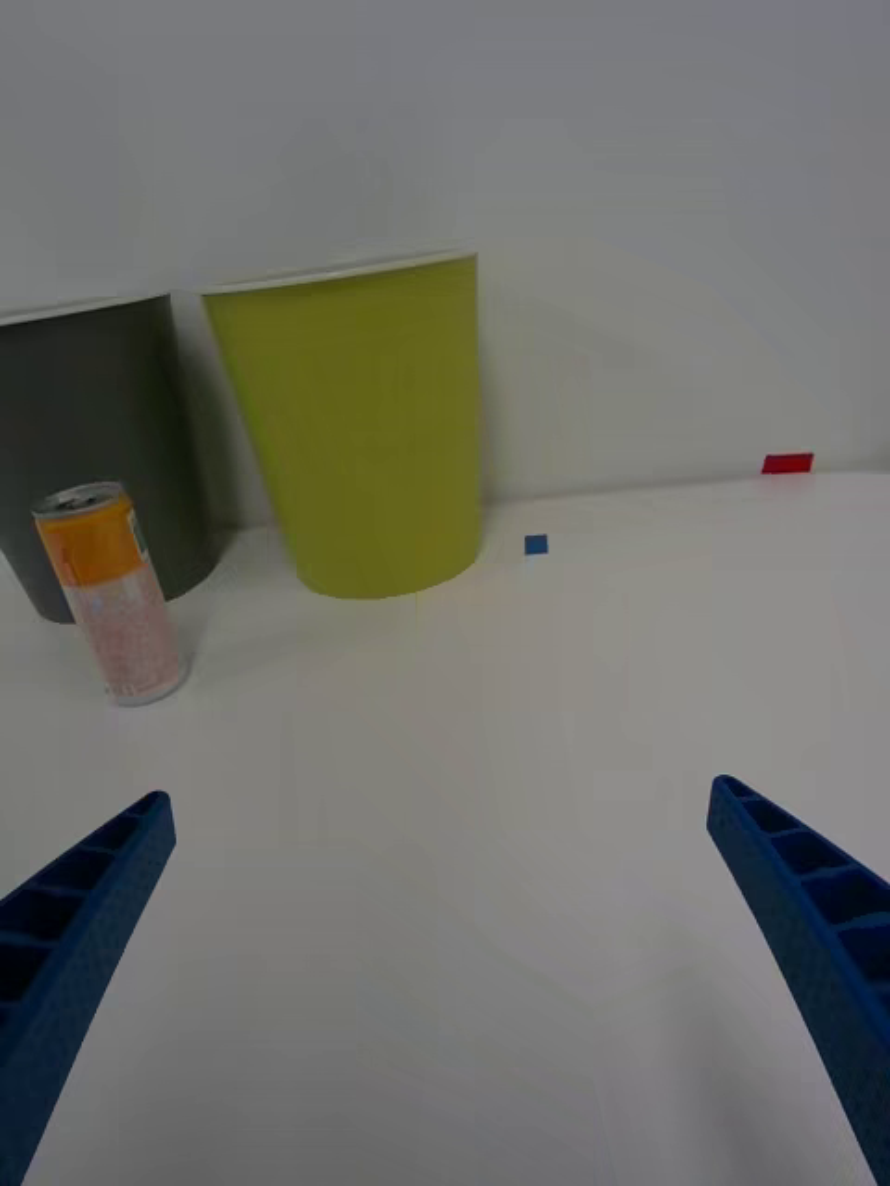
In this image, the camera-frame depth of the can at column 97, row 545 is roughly 16.1 inches.
